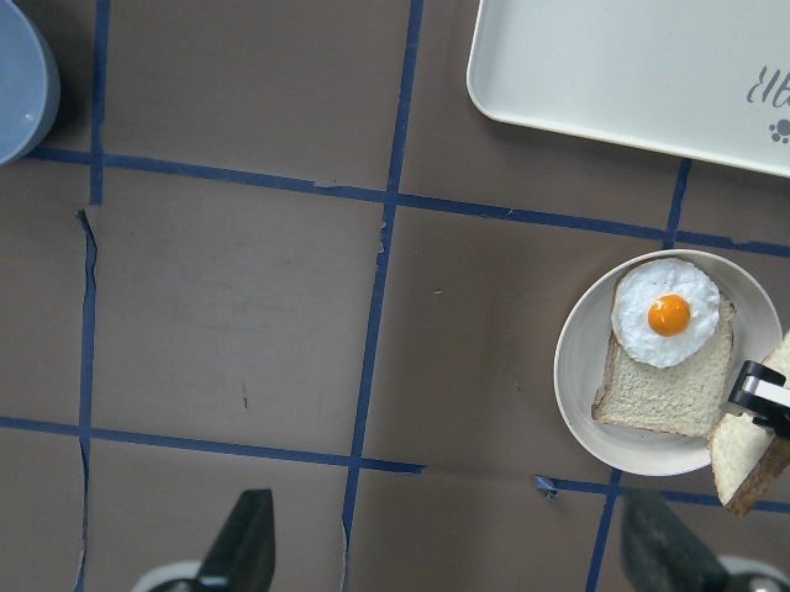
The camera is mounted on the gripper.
1. Would the part of the plate at (632, 450) survive a crop that discards the left half of the image?
yes
2. As a diptych made by cutting this image in two, which panel omits the egg at (664, 311), right or left?
left
3. In a per-half count of items, which half's total, right or left, does the plate at (632, 450) add to?
right
